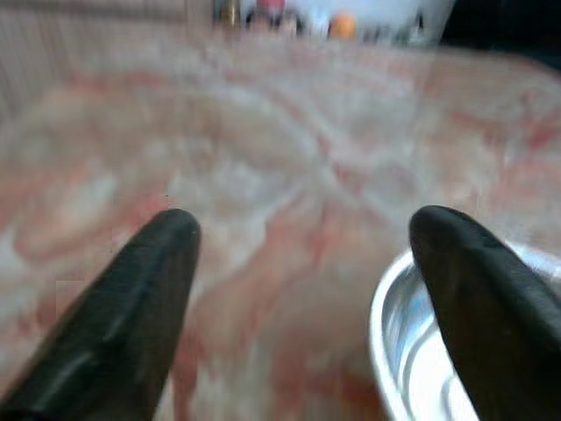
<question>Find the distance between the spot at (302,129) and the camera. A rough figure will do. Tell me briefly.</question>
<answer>Somewhere near 397 mm.</answer>
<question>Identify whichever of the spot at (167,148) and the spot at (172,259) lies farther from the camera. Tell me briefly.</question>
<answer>The spot at (167,148) is more distant.</answer>
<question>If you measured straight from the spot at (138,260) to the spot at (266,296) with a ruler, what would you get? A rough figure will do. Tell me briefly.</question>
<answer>The distance is about 150 mm.</answer>
